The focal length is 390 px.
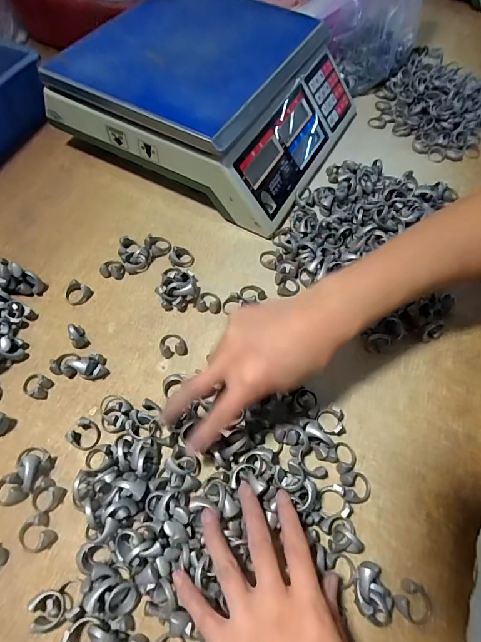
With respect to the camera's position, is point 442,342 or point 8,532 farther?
point 442,342

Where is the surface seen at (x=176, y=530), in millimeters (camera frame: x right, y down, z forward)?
(-46, 149, 280)

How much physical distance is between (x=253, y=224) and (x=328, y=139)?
0.186 m

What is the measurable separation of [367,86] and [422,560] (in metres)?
0.621

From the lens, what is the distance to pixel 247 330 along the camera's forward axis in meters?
0.282

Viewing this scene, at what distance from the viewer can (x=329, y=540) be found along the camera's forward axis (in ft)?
0.971

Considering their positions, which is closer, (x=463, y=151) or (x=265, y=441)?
(x=265, y=441)

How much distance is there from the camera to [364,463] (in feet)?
1.079

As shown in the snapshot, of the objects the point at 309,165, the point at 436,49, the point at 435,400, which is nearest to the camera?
the point at 435,400

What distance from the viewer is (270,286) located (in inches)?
16.21

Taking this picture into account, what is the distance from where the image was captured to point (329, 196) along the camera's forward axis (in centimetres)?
45.6

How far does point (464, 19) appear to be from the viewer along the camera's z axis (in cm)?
70.2

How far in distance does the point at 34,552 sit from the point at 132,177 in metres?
0.399

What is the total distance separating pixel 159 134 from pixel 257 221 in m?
0.134

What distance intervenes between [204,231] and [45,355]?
21.1 centimetres

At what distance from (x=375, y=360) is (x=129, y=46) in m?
0.430

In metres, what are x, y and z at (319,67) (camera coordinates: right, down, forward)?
(0.103, -0.330, 0.503)

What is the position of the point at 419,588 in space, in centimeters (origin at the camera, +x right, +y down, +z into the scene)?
(12.9, 19.3, 28.5)

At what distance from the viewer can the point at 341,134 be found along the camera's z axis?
0.544m

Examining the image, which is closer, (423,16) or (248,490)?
(248,490)

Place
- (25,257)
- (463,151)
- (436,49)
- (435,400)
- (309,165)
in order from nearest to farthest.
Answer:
(435,400) → (25,257) → (309,165) → (463,151) → (436,49)

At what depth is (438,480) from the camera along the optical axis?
12.72 inches

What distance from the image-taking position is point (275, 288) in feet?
1.348
